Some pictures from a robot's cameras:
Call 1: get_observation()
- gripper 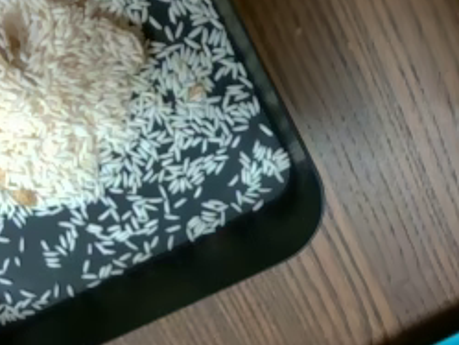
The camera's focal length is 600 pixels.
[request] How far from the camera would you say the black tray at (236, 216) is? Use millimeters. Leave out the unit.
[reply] 260
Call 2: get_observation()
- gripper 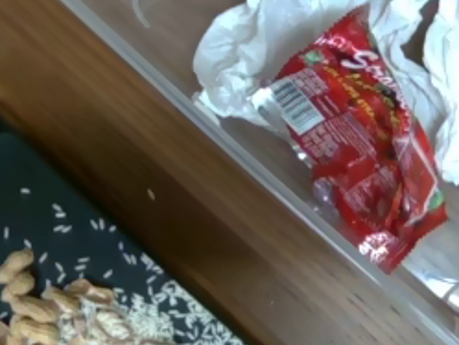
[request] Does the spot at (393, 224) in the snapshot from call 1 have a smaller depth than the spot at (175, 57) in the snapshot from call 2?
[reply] Yes.
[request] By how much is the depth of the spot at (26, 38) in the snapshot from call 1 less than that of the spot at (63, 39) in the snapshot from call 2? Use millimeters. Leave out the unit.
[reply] 137
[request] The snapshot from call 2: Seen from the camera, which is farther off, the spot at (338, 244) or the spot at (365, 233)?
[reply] spot at (365, 233)
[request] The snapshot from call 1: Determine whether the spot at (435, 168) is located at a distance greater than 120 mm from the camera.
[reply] Yes.
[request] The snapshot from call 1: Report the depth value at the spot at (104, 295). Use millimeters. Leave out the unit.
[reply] 268
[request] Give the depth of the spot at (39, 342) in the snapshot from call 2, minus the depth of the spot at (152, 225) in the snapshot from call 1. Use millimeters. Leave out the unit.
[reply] 89
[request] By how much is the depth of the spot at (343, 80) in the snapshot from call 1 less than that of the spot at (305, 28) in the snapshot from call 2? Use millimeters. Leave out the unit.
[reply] 91
